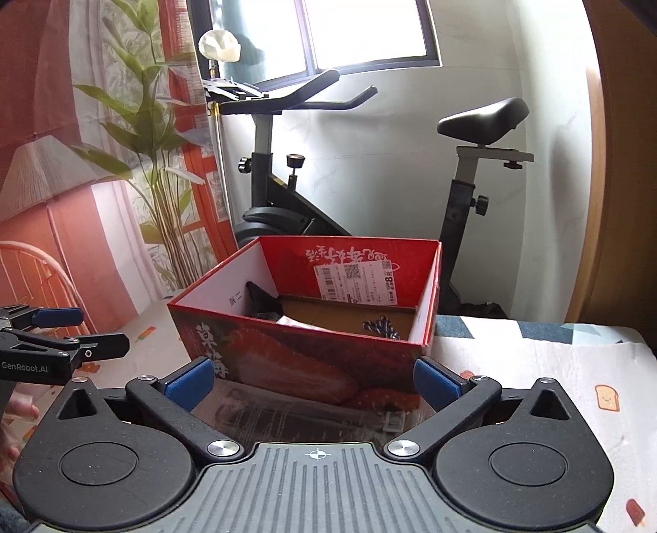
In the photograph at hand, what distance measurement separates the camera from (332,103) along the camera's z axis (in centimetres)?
88.9

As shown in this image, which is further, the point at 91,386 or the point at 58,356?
the point at 58,356

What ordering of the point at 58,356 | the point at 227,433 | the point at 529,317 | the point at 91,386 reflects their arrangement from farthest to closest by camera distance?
the point at 529,317, the point at 227,433, the point at 58,356, the point at 91,386

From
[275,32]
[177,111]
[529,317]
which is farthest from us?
[275,32]

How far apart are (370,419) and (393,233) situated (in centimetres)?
93.9

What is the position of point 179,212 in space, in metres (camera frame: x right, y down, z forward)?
(-0.336, -0.190, 0.704)

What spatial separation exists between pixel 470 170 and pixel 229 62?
120.4 cm

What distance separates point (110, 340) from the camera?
0.609ft

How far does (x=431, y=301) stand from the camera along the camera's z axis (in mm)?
287

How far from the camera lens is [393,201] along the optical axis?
105.2 centimetres

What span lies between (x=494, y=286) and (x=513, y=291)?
8.5cm

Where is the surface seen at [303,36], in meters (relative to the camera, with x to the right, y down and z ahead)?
(-0.043, -1.036, 0.950)

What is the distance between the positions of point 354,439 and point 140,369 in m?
0.384

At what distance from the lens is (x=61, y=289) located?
1.443 feet

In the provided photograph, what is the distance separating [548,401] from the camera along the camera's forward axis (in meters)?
0.067

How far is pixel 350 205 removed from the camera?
1.131 m

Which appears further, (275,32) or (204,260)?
(275,32)

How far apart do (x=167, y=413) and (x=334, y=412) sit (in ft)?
0.817

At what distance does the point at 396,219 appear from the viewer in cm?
108.2

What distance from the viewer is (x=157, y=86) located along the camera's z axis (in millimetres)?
558

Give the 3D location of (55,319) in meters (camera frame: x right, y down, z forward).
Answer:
(-0.241, 0.030, 0.210)

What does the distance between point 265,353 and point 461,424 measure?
265 mm

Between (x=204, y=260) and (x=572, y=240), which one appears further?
(x=204, y=260)
